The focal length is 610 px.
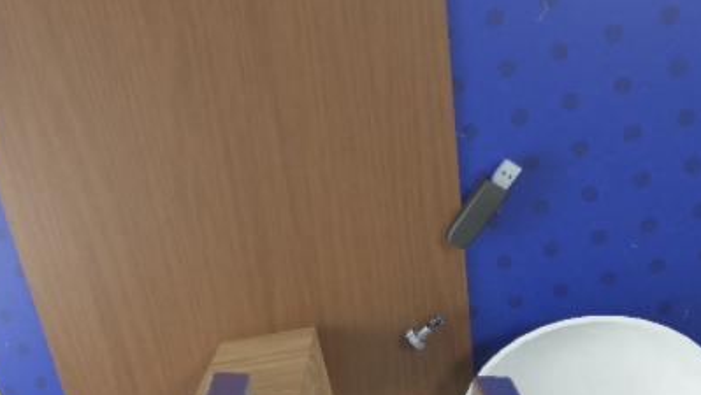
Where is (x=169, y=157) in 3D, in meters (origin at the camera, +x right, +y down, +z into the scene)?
(-0.093, -0.021, 0.307)

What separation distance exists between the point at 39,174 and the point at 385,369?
0.214 meters

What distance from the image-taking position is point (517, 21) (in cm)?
28.2

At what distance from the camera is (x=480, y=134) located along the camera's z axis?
29.7 centimetres

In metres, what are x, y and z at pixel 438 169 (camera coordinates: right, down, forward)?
(0.042, -0.013, 0.301)

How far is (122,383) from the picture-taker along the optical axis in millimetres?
349

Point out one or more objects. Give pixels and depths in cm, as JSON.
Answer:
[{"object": "bolt", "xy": [420, 334], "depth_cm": 31.9}, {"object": "plug", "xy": [482, 206], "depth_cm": 29.5}]

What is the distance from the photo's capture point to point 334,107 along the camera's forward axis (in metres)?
0.295

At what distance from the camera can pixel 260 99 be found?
11.64 inches

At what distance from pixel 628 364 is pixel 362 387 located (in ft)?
0.459

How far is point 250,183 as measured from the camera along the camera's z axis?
0.308 meters

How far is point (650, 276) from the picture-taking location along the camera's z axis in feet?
1.029

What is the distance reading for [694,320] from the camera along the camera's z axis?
31.9cm
